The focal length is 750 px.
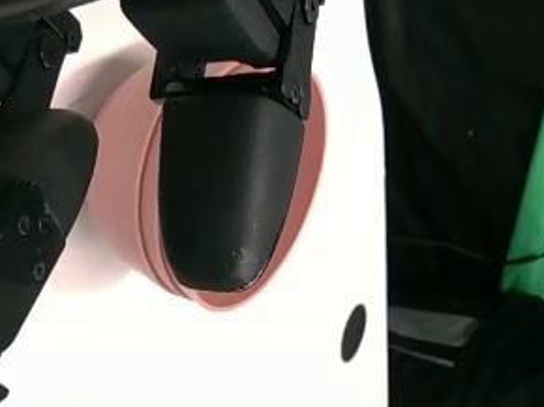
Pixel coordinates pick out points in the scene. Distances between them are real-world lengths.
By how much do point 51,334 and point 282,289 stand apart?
255 millimetres

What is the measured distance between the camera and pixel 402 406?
1075 millimetres

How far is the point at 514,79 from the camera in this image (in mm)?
942

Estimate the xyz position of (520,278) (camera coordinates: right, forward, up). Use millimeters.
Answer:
(358, 1117, -107)

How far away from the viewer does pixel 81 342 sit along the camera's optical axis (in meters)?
0.384

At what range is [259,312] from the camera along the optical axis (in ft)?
1.840

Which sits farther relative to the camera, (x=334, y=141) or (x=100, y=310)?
(x=334, y=141)

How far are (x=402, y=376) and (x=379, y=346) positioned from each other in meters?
0.254

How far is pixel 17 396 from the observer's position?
1.152 ft

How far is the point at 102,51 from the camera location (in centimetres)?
34.6

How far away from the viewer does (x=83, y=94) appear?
34.1 centimetres

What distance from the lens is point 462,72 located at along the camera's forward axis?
965mm

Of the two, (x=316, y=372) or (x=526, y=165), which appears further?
(x=526, y=165)

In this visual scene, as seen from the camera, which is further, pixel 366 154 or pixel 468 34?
pixel 468 34

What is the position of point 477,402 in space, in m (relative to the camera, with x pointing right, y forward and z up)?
(0.266, 1.015, -0.258)

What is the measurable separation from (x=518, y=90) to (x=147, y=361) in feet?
2.221

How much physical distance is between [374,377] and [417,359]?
243 millimetres

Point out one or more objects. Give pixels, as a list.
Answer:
- pink bowls (306, 184)
